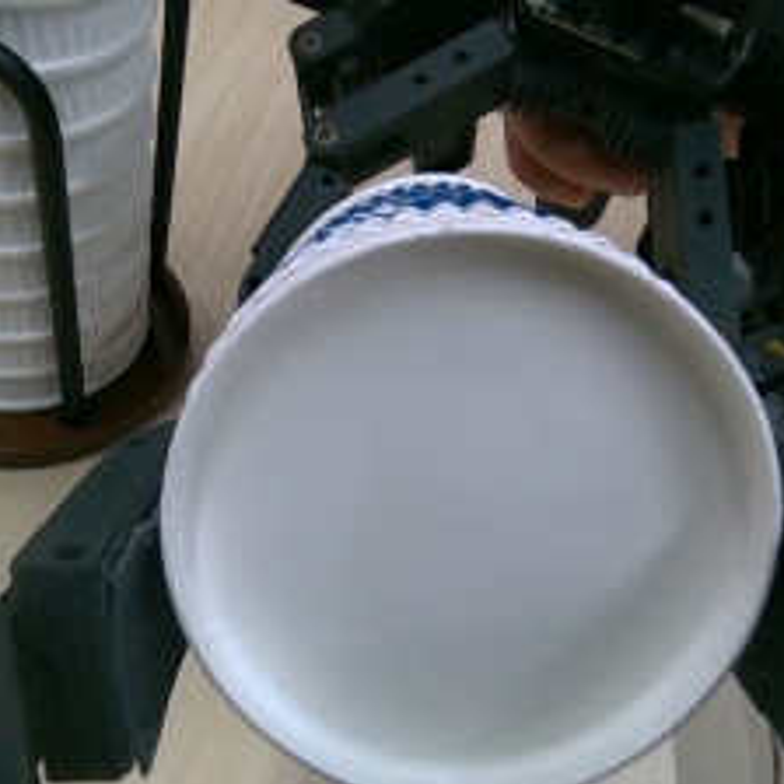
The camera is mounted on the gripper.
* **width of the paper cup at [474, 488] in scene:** 6.0 cm.
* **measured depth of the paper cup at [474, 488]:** 7.7 cm.
